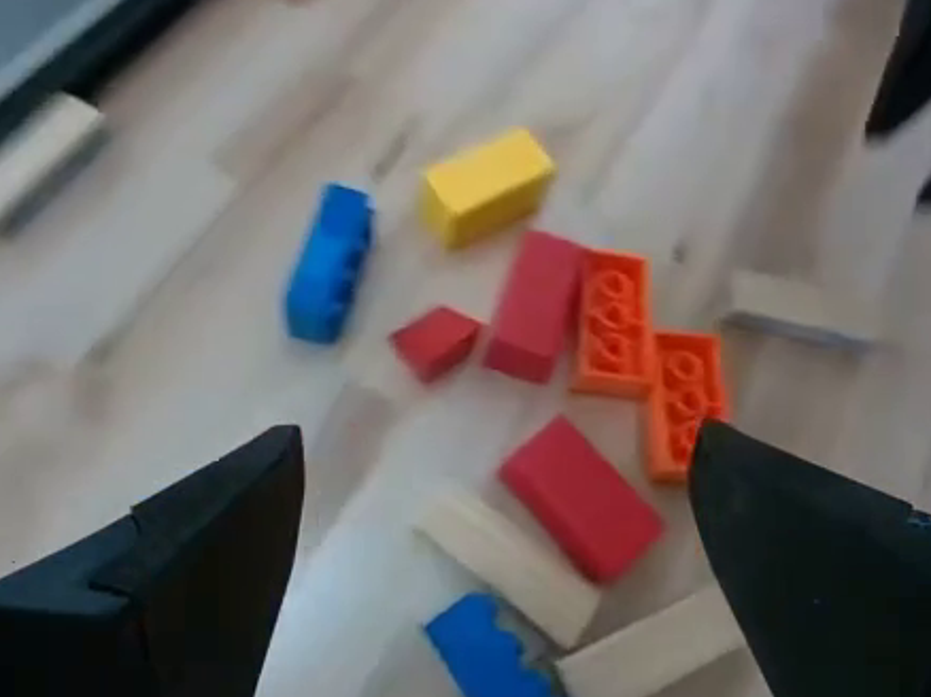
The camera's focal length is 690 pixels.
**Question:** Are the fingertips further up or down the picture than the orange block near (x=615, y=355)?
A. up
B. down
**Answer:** B.

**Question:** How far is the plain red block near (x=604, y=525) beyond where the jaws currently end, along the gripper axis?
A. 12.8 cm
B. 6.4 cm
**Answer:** A.

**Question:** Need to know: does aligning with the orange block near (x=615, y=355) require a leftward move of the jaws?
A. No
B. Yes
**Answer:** A.

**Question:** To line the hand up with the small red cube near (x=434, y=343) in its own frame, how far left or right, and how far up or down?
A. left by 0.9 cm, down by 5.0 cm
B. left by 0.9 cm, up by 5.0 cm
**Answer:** A.

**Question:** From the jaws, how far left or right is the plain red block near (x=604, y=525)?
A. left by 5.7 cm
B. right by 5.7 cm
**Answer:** B.

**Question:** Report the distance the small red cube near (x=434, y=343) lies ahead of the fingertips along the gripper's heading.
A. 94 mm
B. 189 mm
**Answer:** B.

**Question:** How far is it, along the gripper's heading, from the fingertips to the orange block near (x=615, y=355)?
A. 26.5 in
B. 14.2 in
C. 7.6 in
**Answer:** C.

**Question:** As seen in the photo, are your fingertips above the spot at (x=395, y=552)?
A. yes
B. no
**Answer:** A.

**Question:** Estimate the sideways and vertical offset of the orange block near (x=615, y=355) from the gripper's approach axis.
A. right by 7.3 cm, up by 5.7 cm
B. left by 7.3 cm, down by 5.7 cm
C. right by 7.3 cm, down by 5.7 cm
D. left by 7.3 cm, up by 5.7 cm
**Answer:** C.

